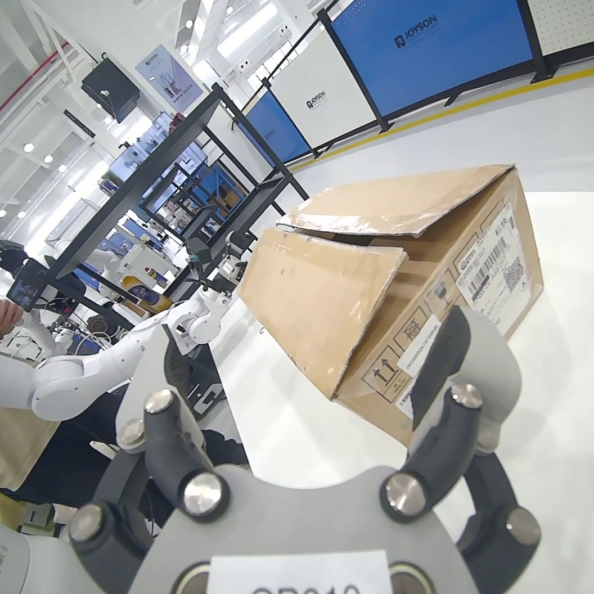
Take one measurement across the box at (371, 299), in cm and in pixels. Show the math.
Physical size ≈ 24.3 cm
Endpoints: (303, 372), (498, 165)
Size in the image = √((498 - 303)² + (372 - 165)²) = 284 px
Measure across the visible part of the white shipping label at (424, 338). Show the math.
Physical size ≈ 5.2 cm
Endpoints: (405, 371), (436, 318)
Size in the image = √((436 - 405)² + (371 - 318)²) = 61 px
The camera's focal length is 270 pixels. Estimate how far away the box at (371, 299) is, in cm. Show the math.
Distance from the camera = focal length · physical size / size in the image = 270 · 24.3 / 284 = 23.1 cm
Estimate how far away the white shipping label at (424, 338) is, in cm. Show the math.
Distance from the camera = focal length · physical size / size in the image = 270 · 5.2 / 61 = 23.0 cm
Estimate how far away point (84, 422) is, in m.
0.715
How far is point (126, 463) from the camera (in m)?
0.075
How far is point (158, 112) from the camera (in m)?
3.550
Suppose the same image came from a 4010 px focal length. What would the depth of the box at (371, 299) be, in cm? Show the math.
Distance from the camera = focal length · physical size / size in the image = 4010 · 24.3 / 284 = 343.1 cm
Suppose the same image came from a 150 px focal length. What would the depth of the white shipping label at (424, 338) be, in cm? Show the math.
Distance from the camera = focal length · physical size / size in the image = 150 · 5.2 / 61 = 12.8 cm
